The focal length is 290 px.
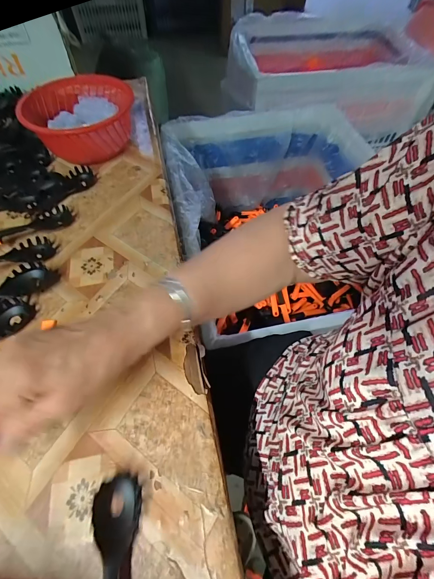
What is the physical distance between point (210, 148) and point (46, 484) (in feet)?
3.697

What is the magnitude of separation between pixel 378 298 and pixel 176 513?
0.803 ft

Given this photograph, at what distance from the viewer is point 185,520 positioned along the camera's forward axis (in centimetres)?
24.8

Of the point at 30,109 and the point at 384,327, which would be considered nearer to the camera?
the point at 384,327

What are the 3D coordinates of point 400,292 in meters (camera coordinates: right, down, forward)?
(0.130, 0.002, 0.209)

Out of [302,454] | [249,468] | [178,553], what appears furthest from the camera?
[249,468]

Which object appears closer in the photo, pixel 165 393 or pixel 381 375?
pixel 381 375

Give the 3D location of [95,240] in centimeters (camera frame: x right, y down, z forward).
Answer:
(-17.3, -6.9, 41.9)

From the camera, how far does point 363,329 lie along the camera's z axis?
23.3 cm

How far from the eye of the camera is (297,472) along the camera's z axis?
26.9cm

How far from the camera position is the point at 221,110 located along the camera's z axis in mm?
1748

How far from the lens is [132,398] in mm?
305

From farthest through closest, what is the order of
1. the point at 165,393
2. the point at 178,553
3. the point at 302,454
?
the point at 165,393 → the point at 302,454 → the point at 178,553

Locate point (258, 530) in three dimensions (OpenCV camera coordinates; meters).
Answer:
(0.046, 0.268, 0.328)

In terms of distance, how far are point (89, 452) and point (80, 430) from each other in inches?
0.91

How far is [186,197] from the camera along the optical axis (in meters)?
0.803

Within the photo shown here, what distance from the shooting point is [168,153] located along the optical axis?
94.2 cm

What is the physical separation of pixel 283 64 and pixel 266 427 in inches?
102.13

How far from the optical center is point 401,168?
0.214 meters

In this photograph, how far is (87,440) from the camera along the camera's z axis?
0.283 meters

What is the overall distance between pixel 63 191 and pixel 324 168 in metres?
1.019

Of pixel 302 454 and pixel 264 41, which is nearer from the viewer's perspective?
pixel 302 454

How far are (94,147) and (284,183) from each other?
3.158 feet
